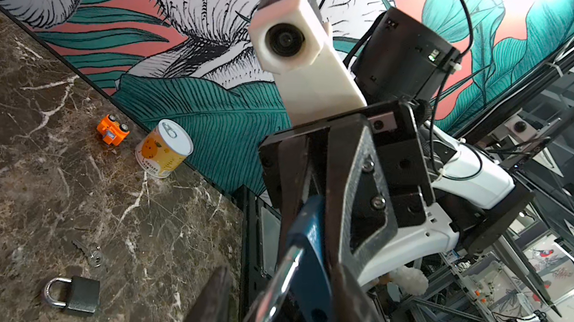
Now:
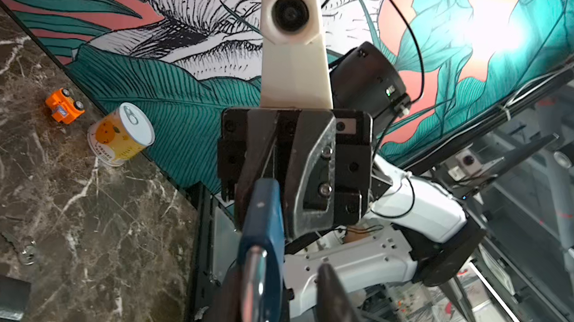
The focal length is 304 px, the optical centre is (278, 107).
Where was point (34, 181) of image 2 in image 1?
[94, 196]
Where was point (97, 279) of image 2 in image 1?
[156, 277]
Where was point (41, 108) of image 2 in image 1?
[93, 134]
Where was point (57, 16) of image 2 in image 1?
[98, 54]
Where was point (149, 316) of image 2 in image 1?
hidden
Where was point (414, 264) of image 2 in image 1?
[456, 235]
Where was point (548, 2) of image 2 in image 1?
out of view
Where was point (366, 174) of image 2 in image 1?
moved
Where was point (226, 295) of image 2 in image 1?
on the gripper
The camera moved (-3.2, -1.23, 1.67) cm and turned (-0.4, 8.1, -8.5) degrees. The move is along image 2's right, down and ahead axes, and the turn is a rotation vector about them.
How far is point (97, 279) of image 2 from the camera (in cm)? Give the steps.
In image 1: (156, 277)
Lens distortion: small, but non-square pixels can throw off triangulation
Depth by eye ≈ 35.5 cm
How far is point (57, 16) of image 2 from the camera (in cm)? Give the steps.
In image 1: (98, 54)
Lens distortion: small, but non-square pixels can throw off triangulation
Depth by eye ≈ 54.2 cm
